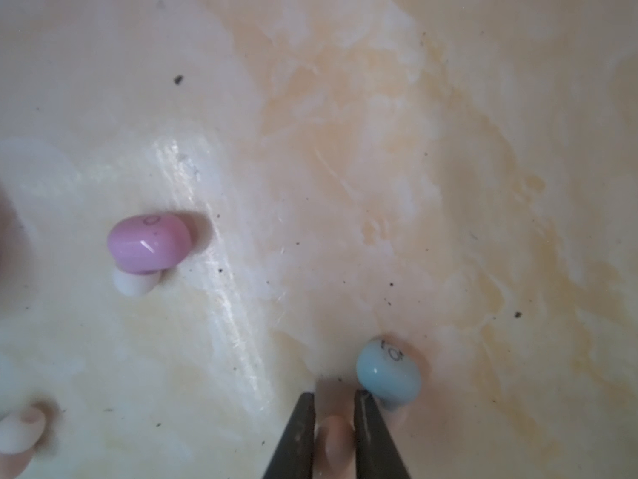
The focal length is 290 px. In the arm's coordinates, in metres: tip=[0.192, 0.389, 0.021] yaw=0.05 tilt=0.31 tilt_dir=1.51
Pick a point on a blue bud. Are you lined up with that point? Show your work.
Blue bud: at (389, 369)
Where the gripper would land: (333, 406)
Offset right in the picture ~ 0.018 m
Offset up in the picture ~ 0.016 m
Picture right, in the arm's axes = (cos(yaw), sin(yaw)) = (cos(0.05), sin(0.05)) = (0.999, 0.050)
Picture up, in the arm's axes = (-sin(yaw), cos(yaw)) = (-0.050, 0.999)
Move = offset right * picture right + offset up * picture up = 0.018 * (0.999, 0.050) + 0.016 * (-0.050, 0.999) = (0.017, 0.017) m
New position = tip + move = (0.192, 0.389) + (0.017, 0.017) = (0.209, 0.406) m
Distance to move = sqrt(0.017**2 + 0.017**2) = 0.024 m
Lined up (within 0.02 m)? 0.024 >= 0.02, so no
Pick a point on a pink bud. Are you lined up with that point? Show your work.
Pink bud: at (334, 443)
Where the gripper would land: (333, 406)
Offset right in the picture ~ 0.001 m
Offset up in the picture ~ -0.006 m
Picture right, in the arm's axes = (cos(yaw), sin(yaw)) = (cos(0.05), sin(0.05)) = (0.999, 0.050)
Picture up, in the arm's axes = (-sin(yaw), cos(yaw)) = (-0.050, 0.999)
Move = offset right * picture right + offset up * picture up = 0.001 * (0.999, 0.050) + (-0.006) * (-0.050, 0.999) = (0.001, -0.006) m
New position = tip + move = (0.192, 0.389) + (0.001, -0.006) = (0.193, 0.383) m
Distance to move = sqrt(0.001**2 + (-0.006)**2) = 0.006 m
Lined up (within 0.02 m)? 0.006 < 0.02, so yes
